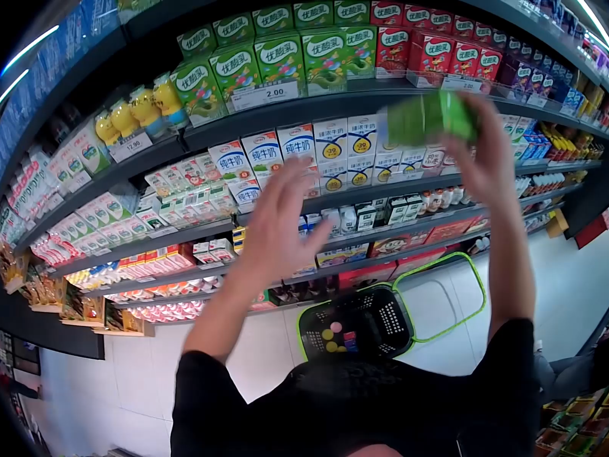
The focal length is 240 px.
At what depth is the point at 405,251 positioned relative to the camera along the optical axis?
101.1cm

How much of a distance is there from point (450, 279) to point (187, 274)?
151.2 centimetres

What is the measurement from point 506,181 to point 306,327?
1053 millimetres

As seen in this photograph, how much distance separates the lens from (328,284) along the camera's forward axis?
45.65 inches

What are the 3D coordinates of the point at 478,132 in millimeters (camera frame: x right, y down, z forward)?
(177, -102, 177)

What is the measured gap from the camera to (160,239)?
0.644 m

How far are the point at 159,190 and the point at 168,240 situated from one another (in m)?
0.244

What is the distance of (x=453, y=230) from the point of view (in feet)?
3.106

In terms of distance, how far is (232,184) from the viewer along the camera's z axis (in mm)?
485

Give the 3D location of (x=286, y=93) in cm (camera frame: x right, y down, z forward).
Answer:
(-3.1, -20.6, 31.5)

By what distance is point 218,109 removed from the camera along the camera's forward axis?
1.040 feet

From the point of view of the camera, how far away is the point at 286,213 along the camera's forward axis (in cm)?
25.5

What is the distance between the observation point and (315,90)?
323mm

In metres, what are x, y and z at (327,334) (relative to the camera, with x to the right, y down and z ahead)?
(0.120, 0.592, 1.212)

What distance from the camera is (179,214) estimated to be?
509 mm
